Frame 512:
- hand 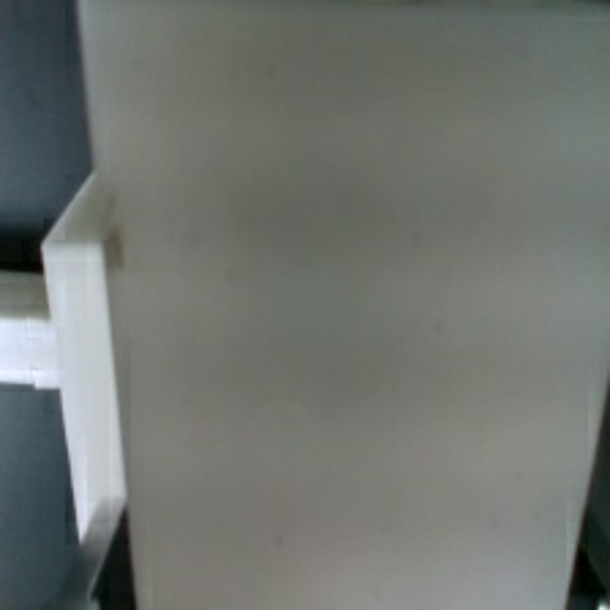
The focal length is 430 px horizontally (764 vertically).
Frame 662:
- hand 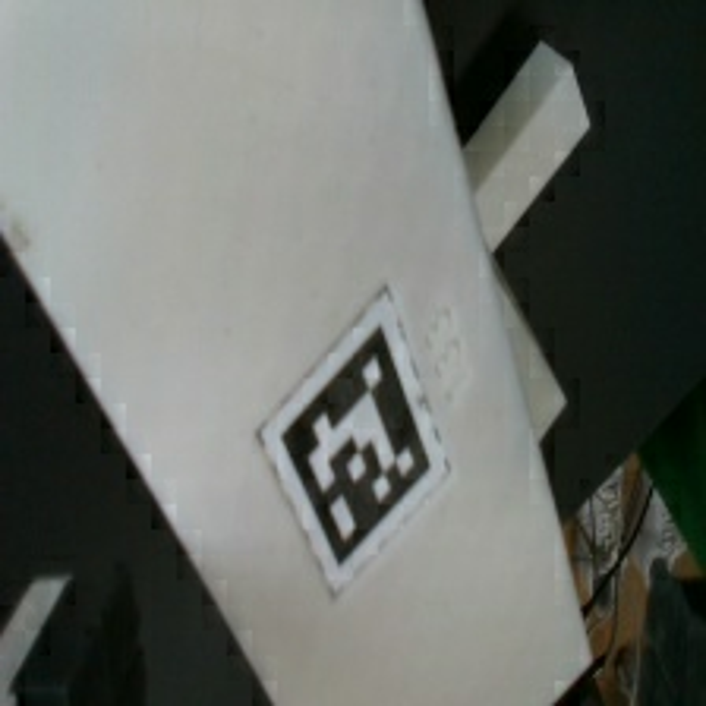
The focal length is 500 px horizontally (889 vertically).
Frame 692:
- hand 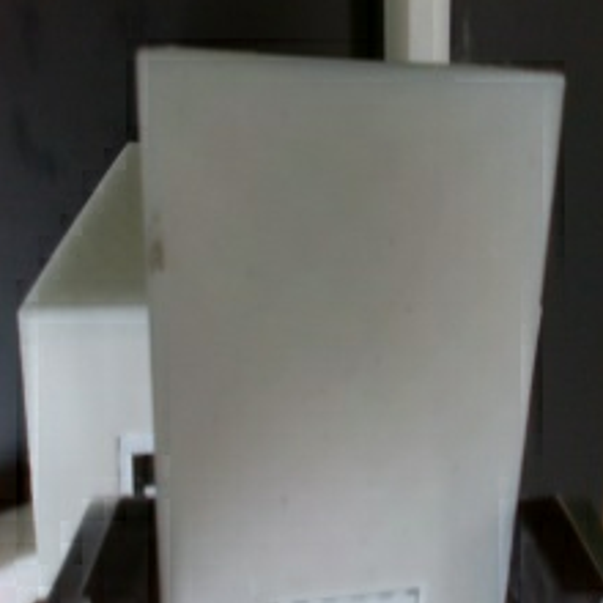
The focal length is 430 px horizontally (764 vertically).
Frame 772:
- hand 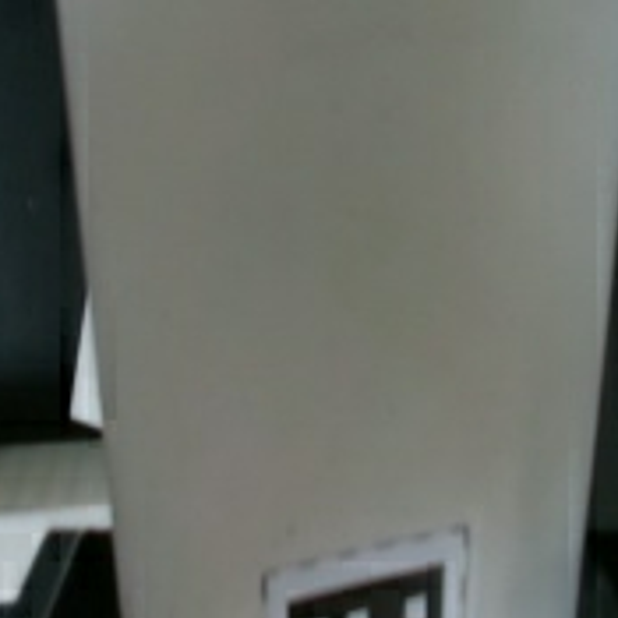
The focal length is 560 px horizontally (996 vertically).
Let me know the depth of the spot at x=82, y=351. 229 mm.
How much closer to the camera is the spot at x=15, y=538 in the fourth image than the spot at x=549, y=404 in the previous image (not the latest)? 81 mm.
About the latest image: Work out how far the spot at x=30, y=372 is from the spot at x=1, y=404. 13 mm.
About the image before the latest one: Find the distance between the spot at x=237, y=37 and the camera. 213 mm.
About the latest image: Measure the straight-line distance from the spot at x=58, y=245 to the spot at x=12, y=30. 47 mm.
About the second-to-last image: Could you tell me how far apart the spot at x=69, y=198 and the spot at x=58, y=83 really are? 30 mm.
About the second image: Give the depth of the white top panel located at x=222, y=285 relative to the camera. 73 mm.
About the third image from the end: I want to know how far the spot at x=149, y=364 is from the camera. 75 mm.
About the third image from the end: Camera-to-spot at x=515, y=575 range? 103 mm.
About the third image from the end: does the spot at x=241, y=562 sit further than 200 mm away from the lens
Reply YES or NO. NO.
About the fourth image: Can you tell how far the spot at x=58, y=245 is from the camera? 219 mm.
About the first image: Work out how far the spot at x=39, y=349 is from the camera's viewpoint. 218 mm.
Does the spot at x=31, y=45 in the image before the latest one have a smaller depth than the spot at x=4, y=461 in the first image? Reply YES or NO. YES.
